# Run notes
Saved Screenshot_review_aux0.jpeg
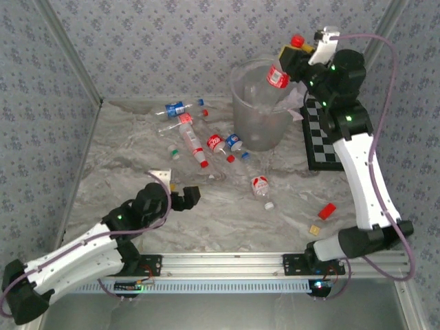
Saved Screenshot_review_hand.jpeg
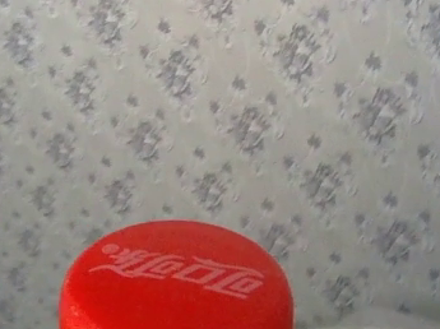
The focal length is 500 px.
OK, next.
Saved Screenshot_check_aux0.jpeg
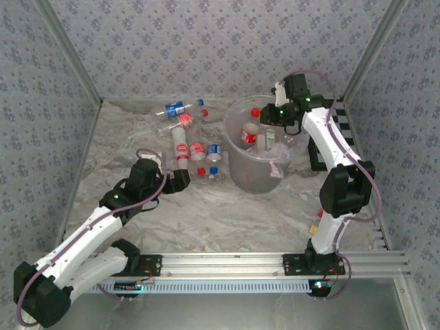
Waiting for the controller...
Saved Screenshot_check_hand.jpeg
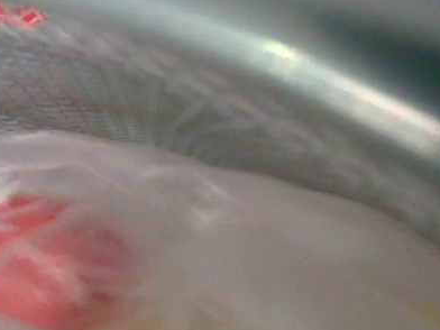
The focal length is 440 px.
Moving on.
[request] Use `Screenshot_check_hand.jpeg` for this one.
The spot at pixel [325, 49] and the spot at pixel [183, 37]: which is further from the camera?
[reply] spot at pixel [183, 37]
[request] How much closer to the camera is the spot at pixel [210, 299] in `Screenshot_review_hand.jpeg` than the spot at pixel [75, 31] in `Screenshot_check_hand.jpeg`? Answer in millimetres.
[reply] 341
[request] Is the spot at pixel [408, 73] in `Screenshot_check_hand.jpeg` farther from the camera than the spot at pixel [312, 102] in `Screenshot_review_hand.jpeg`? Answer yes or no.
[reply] no
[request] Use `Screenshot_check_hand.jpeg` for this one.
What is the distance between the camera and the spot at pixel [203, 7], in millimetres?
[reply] 358
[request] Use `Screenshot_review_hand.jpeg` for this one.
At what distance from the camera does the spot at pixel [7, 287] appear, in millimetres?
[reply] 728
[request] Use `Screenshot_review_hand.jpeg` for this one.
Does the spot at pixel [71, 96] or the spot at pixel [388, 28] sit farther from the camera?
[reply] spot at pixel [71, 96]
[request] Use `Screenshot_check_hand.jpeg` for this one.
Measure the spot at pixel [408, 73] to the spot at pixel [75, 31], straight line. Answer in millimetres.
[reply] 289
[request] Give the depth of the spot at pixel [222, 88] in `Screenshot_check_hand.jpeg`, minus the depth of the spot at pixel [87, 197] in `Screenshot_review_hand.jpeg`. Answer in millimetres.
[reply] -249
